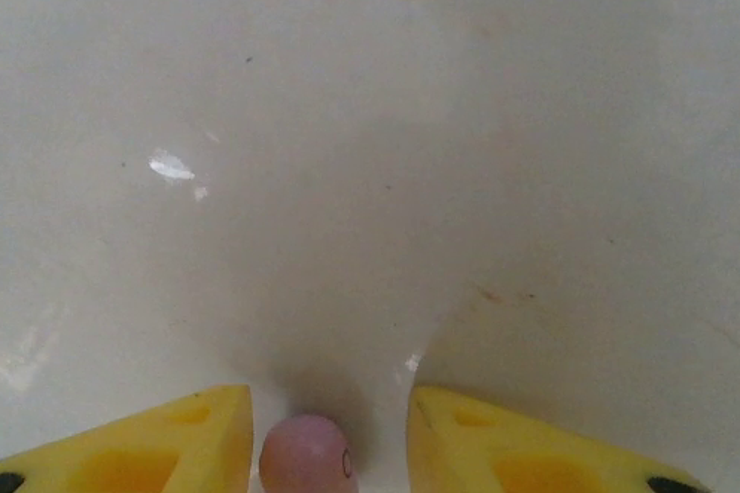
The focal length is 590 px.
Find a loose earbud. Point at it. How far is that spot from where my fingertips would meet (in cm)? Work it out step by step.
Where the fingertips would meet: pixel (330, 413), depth ≈ 9.4 cm
Loose earbud: pixel (307, 480), depth ≈ 8.7 cm
Ahead = object depth - fingertip depth = 8.7 - 9.4 = -0.7 cm
Right of the fingertips ≈ -0.3 cm
Down from the fingertips ≈ 0.8 cm
Straight-line distance = √(ahead² + right² + down²) = √((-0.7)² + (-0.3)² + 0.8²) = 1.1 cm
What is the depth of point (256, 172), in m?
0.086
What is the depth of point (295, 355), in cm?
9.5
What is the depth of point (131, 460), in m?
0.071
